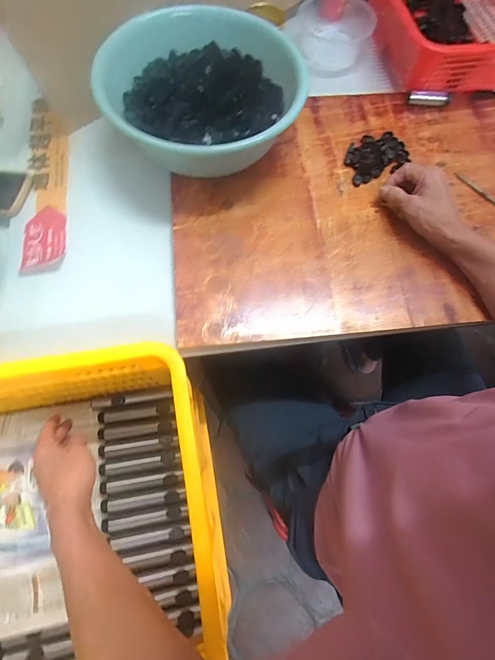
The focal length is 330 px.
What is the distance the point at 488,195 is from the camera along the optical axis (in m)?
0.548

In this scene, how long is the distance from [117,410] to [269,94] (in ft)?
1.889

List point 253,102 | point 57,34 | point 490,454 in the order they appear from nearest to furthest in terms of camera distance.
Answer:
point 490,454
point 57,34
point 253,102

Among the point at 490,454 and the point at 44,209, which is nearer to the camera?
the point at 490,454

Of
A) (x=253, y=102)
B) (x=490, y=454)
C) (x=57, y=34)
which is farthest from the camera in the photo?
(x=253, y=102)

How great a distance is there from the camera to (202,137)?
0.549 metres

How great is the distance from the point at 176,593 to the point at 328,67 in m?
0.942

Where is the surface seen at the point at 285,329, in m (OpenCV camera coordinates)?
(0.052, 0.000, 0.460)

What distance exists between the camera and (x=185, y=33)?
21.00 inches

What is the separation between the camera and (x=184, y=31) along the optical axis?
20.88 inches

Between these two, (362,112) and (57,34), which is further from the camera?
(362,112)

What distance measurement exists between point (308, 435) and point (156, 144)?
1.573 ft

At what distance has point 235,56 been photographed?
1.813 ft

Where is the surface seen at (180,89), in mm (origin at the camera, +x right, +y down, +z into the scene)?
(-113, -407, 565)

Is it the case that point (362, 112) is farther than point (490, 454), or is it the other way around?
point (362, 112)

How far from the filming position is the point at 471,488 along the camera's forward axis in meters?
0.224

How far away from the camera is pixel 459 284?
488 mm

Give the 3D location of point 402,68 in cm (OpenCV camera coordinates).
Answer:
(28.4, -47.7, 60.9)

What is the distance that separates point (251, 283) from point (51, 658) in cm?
60.1

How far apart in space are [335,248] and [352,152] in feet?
0.610

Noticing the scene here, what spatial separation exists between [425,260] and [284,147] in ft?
0.974

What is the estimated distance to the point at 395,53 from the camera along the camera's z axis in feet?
1.972

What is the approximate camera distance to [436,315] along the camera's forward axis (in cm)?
47.3
